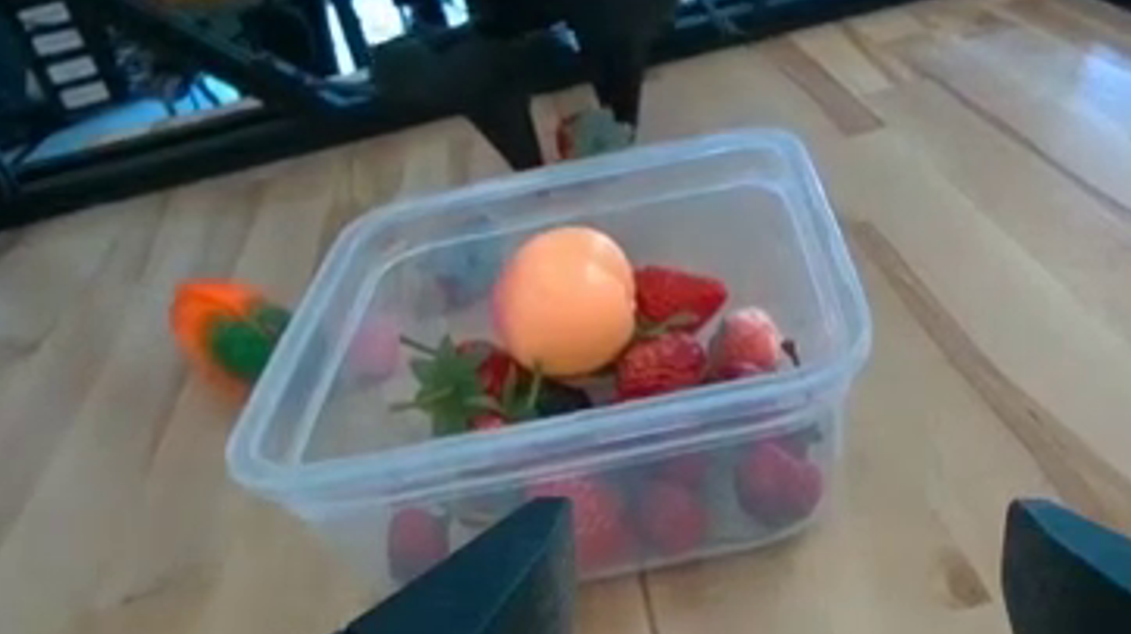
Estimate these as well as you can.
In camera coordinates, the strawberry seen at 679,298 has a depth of thirty-two centimetres.
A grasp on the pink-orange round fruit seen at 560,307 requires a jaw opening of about four centimetres.
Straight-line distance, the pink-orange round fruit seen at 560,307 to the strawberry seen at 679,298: four centimetres.
